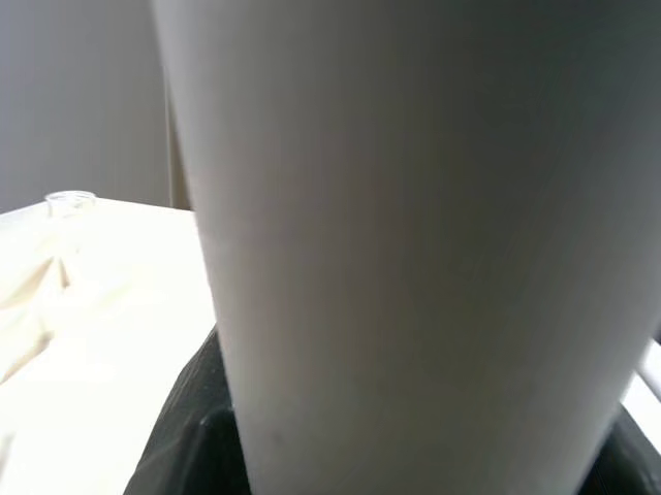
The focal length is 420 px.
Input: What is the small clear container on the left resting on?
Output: The clear container is on a bright white surface.
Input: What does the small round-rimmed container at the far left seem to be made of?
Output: It seems to be made of clear glass or plastic.
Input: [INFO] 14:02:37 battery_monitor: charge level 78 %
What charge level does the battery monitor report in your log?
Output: The battery monitor reports a charge level of 78 %.
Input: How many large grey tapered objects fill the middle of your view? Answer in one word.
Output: One
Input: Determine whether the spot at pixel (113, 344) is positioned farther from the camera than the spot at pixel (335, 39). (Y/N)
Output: Y.
